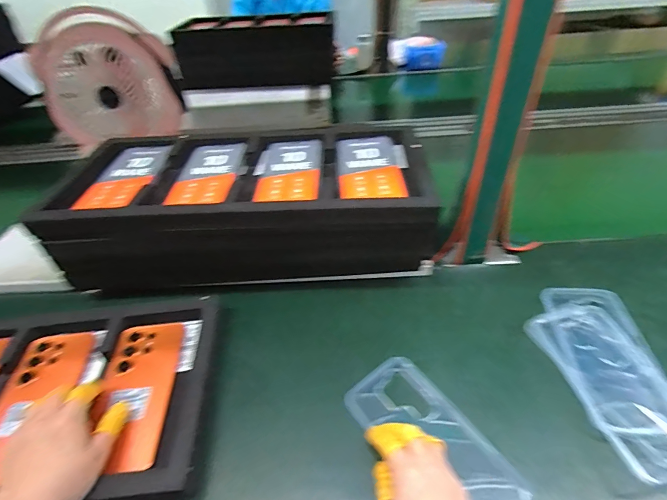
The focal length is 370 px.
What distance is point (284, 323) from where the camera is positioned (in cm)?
47.9

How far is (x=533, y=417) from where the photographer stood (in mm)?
389

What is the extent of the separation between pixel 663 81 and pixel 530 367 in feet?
8.11

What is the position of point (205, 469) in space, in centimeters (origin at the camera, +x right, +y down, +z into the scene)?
(-12.4, 21.3, 36.5)

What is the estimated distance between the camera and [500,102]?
15.44 inches

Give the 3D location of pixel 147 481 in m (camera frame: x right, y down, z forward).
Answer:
(-0.166, 0.207, 0.335)

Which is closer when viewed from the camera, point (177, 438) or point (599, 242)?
point (177, 438)

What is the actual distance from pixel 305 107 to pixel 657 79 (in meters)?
2.17

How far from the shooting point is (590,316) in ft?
1.45

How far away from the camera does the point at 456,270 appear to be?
534mm

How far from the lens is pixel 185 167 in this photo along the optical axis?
0.53 m

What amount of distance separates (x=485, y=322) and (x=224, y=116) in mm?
885

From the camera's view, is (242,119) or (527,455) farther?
(242,119)

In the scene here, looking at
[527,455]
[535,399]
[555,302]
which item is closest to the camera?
[527,455]

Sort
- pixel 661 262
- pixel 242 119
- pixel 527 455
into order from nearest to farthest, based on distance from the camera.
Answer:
pixel 527 455, pixel 661 262, pixel 242 119

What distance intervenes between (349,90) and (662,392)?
3.847 ft

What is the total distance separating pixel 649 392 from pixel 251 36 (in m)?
1.22

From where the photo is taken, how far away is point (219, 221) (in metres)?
0.42

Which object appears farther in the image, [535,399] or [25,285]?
[25,285]

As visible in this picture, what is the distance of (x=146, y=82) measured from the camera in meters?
0.83

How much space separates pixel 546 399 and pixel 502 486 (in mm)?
110

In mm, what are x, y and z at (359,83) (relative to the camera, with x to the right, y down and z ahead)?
(89, -571, 1284)

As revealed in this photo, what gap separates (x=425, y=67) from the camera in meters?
1.31
